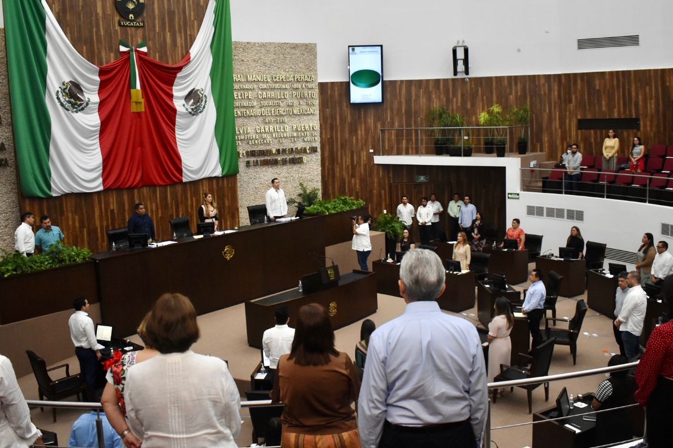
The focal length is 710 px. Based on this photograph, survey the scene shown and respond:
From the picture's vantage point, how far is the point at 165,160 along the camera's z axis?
46.6 ft

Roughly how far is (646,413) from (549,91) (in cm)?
1513

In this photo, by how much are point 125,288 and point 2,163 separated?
3.17m

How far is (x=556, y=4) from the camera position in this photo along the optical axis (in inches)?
689

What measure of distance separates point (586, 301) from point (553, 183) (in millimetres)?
4022

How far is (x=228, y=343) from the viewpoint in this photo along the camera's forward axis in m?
11.0

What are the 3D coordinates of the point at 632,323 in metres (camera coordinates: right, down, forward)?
(3.83, 1.28, 9.08)

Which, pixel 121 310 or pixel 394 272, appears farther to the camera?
pixel 394 272

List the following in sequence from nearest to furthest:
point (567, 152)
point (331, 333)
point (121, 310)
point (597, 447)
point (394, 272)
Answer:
point (331, 333), point (597, 447), point (121, 310), point (394, 272), point (567, 152)

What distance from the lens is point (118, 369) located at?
3139 millimetres

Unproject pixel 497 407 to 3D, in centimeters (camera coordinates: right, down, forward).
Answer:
(193, 221, 848)

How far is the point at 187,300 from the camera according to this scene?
8.72 feet

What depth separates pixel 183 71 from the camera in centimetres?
1430

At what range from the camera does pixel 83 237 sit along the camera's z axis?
516 inches

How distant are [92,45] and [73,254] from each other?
432 centimetres

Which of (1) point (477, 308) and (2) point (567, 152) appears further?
(2) point (567, 152)

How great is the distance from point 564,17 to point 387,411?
55.2ft

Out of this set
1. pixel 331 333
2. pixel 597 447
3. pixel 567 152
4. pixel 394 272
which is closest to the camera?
pixel 331 333

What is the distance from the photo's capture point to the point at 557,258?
549 inches

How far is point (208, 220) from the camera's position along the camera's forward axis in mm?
13534

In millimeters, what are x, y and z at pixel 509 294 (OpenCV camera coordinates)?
(2851, 1158, 11627)

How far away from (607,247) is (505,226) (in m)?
3.83

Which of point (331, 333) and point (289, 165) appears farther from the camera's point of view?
point (289, 165)
